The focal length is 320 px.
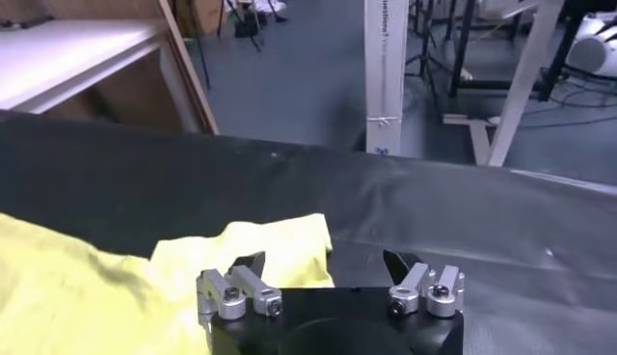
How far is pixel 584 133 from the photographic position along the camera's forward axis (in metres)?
1.588

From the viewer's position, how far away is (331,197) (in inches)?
12.98

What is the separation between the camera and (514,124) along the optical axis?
1180mm

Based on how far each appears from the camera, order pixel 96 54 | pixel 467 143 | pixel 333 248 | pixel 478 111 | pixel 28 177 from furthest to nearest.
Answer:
pixel 478 111
pixel 467 143
pixel 96 54
pixel 28 177
pixel 333 248

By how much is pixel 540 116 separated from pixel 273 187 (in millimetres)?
1947

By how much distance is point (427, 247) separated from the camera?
0.893ft

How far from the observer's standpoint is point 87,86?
2.635 feet

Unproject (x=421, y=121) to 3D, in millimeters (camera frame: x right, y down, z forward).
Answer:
(626, -347, 1774)

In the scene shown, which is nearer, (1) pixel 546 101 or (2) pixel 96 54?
(2) pixel 96 54

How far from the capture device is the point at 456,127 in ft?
5.545

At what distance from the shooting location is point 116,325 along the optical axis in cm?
24.9

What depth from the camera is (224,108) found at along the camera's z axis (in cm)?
225.5

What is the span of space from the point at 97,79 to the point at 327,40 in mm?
2560

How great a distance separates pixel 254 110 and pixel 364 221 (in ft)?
6.584

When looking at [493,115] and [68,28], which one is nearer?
[68,28]

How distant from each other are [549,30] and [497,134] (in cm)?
38.9

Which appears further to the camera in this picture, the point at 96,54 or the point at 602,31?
the point at 602,31

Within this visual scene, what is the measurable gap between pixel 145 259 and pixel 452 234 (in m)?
0.280

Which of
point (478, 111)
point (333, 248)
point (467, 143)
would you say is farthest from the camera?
point (478, 111)

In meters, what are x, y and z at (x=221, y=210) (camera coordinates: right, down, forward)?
(-0.093, 0.029, 0.333)

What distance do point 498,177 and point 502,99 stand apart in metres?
1.856

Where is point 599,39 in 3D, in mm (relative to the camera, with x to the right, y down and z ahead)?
(1694, -843, 1850)

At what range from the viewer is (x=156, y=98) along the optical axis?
1.389 meters
